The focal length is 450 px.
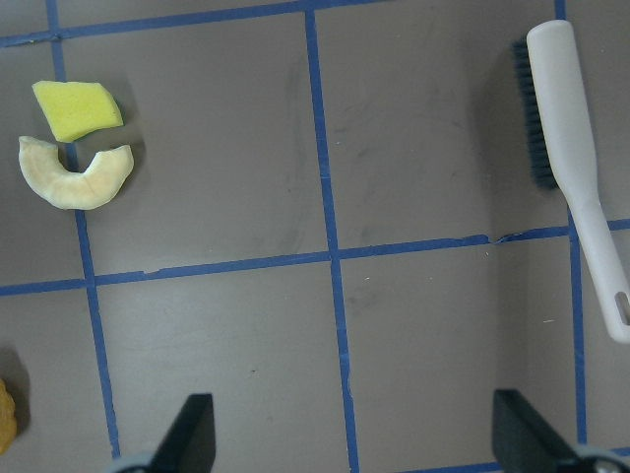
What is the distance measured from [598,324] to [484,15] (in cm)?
32.5

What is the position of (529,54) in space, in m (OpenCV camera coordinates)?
(0.180, -0.155, 0.392)

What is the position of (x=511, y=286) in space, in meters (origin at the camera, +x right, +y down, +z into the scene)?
(0.190, 0.053, 0.455)

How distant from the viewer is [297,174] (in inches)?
17.48

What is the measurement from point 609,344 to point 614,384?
44 mm

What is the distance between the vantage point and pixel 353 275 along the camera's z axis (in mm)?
454

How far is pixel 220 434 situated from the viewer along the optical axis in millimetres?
472

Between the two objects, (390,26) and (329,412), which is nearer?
(390,26)

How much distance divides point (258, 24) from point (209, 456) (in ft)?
1.294

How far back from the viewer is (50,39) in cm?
43.3

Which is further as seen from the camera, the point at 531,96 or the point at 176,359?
the point at 176,359

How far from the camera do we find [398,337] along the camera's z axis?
0.461 m

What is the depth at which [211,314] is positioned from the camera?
45.9 cm

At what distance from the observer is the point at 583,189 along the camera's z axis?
38.9 cm

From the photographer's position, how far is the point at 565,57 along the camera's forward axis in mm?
381

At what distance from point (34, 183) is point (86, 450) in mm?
279

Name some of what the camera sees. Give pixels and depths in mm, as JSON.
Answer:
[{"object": "cream crescent rind", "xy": [75, 176], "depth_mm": 424}, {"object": "yellow scrap", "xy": [78, 109], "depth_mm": 415}]

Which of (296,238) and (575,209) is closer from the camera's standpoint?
(575,209)
